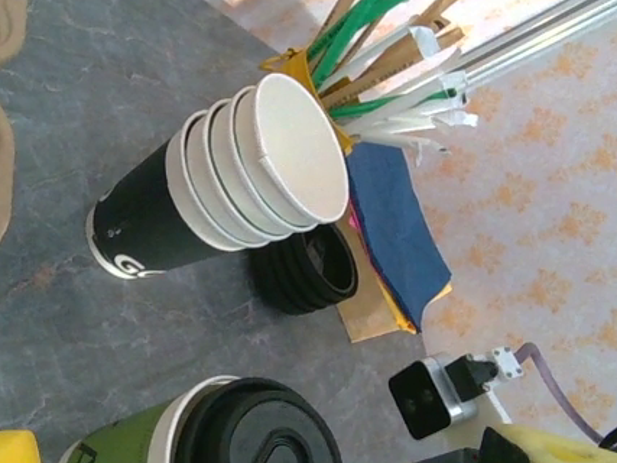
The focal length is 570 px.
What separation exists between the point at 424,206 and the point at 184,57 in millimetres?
468

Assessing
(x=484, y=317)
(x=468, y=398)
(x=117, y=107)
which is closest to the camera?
(x=468, y=398)

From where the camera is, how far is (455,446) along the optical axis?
34.1cm

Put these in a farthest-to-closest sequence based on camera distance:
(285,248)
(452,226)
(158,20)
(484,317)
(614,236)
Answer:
(452,226) → (484,317) → (614,236) → (158,20) → (285,248)

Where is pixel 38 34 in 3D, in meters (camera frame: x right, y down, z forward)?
(-0.195, -0.143, 0.394)

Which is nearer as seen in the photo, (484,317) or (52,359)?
(52,359)

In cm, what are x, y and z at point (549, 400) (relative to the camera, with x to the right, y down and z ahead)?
(29.9, 21.0, 73.3)

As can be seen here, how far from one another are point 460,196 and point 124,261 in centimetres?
60.2

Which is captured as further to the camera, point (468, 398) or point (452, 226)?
point (452, 226)

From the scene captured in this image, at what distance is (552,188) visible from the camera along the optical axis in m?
0.783

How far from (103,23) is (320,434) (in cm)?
37.1

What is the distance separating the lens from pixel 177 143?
31.5cm

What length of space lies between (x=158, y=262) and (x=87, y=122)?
0.429 feet

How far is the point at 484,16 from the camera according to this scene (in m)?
0.791

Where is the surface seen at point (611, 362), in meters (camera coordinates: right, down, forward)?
(0.358, 0.156, 0.707)

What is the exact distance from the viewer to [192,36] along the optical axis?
566mm

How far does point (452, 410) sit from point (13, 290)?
260 mm

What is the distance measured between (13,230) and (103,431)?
0.432ft

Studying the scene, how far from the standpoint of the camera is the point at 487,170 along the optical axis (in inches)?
32.94

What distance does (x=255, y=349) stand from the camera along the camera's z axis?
0.474m

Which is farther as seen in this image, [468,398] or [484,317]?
[484,317]

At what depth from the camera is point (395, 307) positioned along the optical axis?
0.578 meters

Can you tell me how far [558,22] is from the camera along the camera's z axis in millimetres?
794
